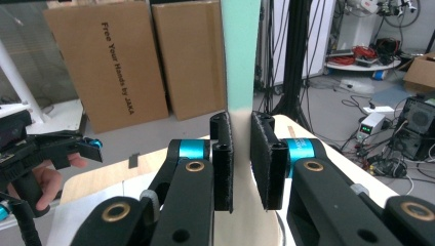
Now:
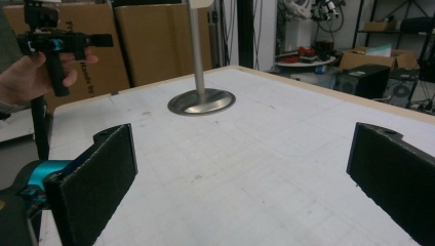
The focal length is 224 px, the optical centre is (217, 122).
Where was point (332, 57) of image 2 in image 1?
[397, 61]
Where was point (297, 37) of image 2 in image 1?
[354, 34]
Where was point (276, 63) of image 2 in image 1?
[326, 63]
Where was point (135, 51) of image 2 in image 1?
[171, 54]
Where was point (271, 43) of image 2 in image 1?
[323, 43]
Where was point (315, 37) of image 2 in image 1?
[377, 32]
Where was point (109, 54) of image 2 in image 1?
[143, 56]
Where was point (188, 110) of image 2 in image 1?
out of view
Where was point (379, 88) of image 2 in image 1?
out of view
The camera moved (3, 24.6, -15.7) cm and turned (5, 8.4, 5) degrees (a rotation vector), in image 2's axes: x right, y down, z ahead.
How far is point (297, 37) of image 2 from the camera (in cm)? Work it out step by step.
In image 1: (354, 34)
Lens distortion: small
With the camera's turn undone = (354, 34) rotated by (-5, -8.4, -5) degrees = (303, 52)
Disparity in y = 52 - 37 = 15 px
Pixels from centre = 52 - 122 = -70 px
Depth = (focal length * move down - pixels from centre * move ahead) / disparity = (224 * 24.6 - (-70) * (-15.7)) / 15 = (5510.4 - 1099) / 15 = 4411.4 / 15 = 294.1 cm
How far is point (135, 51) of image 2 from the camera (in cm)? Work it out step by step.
In image 1: (171, 54)
Lens distortion: small
With the camera's turn undone = (171, 54) rotated by (-5, -8.4, -5) degrees = (132, 78)
Disparity in y = 78 - 51 = 27 px
Pixels from centre = 78 - 122 = -44 px
Depth = (focal length * move down - pixels from centre * move ahead) / disparity = (224 * 24.6 - (-44) * (-15.7)) / 27 = (5510.4 - 690.8) / 27 = 4819.6 / 27 = 178.5 cm
